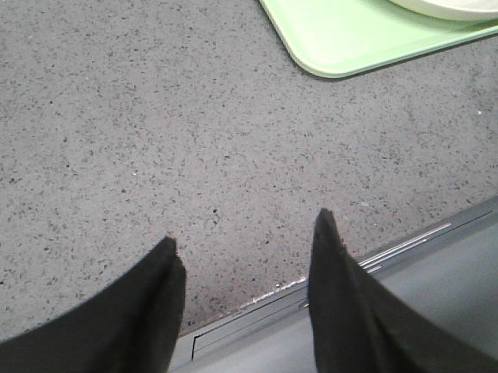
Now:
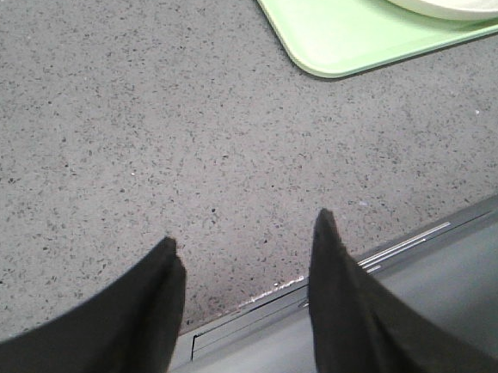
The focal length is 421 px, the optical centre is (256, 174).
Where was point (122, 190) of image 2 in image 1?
[123, 190]
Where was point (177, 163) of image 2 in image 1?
[179, 163]
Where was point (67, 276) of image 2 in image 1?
[68, 276]
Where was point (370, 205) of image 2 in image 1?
[372, 206]
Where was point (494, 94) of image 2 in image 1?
[496, 95]
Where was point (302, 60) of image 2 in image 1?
[304, 60]
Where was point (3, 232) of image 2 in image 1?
[4, 232]
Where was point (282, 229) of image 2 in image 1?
[284, 229]
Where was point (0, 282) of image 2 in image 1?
[1, 282]
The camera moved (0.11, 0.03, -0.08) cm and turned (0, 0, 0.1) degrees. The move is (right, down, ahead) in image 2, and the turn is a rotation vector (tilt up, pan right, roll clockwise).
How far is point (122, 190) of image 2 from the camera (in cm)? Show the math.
Same point in image 1: (123, 190)
Lens distortion: small
Corrected for the turn = (123, 190) rotated by (0, 0, -0.1) degrees = (123, 190)
Parallax in x = 123 - 122 = 1 px, too small to triangulate
Estimated depth ≈ 27.6 cm
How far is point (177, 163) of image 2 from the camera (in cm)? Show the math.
Same point in image 1: (179, 163)
Lens distortion: small
Corrected for the turn = (179, 163) rotated by (0, 0, -0.1) degrees = (179, 163)
Parallax in x = 179 - 177 = 2 px, too small to triangulate
Estimated depth ≈ 29.0 cm
